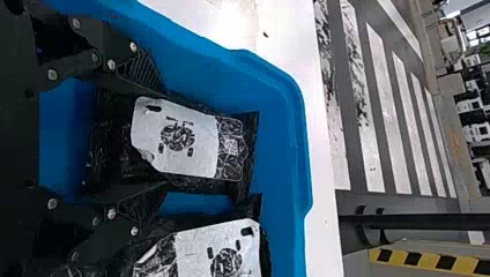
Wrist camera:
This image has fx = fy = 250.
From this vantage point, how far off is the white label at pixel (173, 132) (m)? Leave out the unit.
0.181

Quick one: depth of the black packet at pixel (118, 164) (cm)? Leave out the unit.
16.6

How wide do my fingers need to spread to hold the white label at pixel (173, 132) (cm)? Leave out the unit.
6.6

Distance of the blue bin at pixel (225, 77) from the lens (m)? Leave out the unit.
0.204

